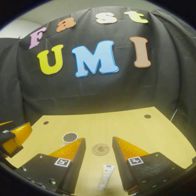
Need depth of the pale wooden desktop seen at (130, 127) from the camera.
Approximately 47.4 cm
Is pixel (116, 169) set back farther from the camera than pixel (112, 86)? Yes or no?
No
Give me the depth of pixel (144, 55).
Approximately 52.1 cm
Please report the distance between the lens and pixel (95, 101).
Approximately 71.5 cm
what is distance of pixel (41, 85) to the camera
Approximately 73.8 cm
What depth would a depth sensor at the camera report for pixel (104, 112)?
Approximately 73.8 cm
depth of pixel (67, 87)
Approximately 71.9 cm
